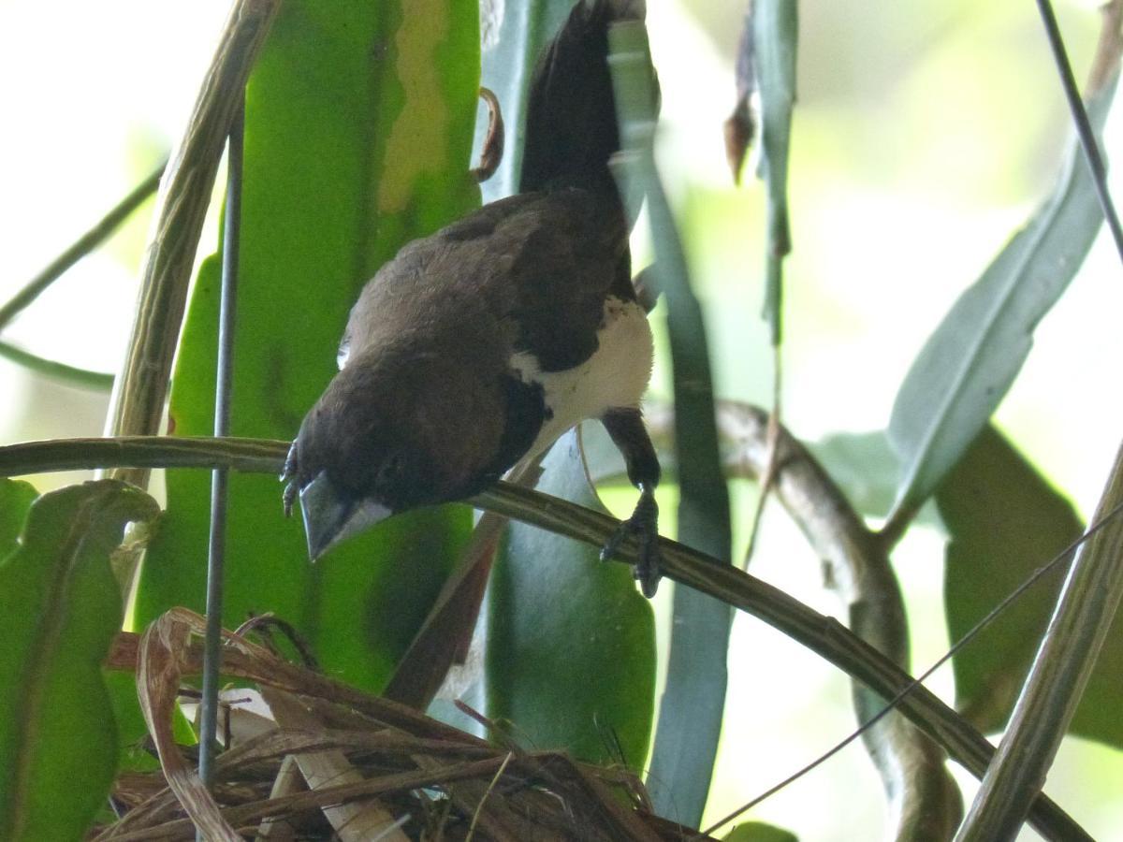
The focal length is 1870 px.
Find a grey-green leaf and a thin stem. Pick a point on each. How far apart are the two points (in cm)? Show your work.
Grey-green leaf: at (569, 636), depth ~ 33.6 cm
Thin stem: at (221, 476), depth ~ 26.4 cm
Offset across the image ~ 5.8 cm
Depth offset = 33.6 - 26.4 = 7.2 cm
Straight-line distance = sqrt(offset across the image**2 + depth offset**2) = sqrt(5.8**2 + 7.2**2) = 9.2 cm
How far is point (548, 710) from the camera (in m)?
0.334
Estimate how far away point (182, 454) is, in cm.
25.6
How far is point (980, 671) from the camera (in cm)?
37.6
